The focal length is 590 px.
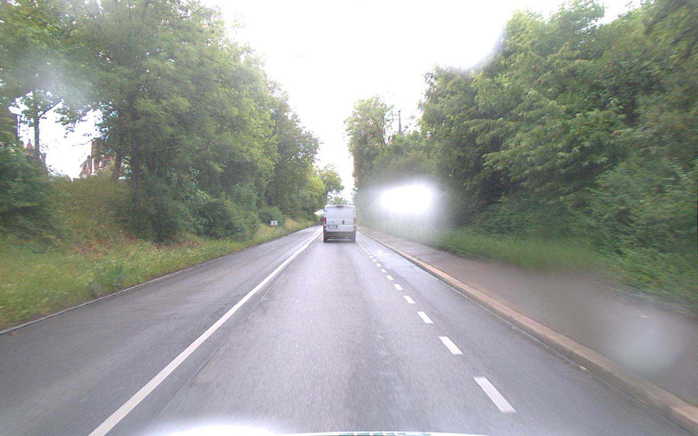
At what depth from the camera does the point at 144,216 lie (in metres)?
23.8

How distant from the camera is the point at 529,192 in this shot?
18.5 m

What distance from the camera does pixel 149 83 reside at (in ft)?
68.8

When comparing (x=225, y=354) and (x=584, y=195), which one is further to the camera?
(x=584, y=195)

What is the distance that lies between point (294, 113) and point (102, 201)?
54.8 metres

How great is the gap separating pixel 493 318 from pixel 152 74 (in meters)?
16.5

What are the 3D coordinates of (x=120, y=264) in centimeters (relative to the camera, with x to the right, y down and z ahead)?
(-570, 117, 1430)

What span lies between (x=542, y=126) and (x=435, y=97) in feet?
33.8

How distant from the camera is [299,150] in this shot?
77335 millimetres

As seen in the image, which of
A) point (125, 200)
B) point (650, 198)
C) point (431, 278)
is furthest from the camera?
point (125, 200)

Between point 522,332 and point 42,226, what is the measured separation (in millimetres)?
12353

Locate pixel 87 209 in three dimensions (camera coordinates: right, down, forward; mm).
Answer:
(-10044, -173, 22029)

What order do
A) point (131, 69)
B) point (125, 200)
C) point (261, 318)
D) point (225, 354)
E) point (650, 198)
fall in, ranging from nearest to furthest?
point (225, 354), point (261, 318), point (650, 198), point (131, 69), point (125, 200)

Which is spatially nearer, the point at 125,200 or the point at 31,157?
the point at 31,157

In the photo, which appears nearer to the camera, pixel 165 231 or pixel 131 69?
pixel 131 69

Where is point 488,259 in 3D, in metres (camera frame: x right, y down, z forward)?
(3.85, 1.23, 16.93)

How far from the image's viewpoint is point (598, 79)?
12381mm

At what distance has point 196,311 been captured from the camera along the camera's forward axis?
9.94m

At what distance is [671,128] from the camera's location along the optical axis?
994 cm

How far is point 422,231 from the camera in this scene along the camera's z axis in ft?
93.8

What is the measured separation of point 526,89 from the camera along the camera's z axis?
15675 millimetres

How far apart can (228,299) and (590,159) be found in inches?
305

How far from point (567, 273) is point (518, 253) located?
3.16 metres
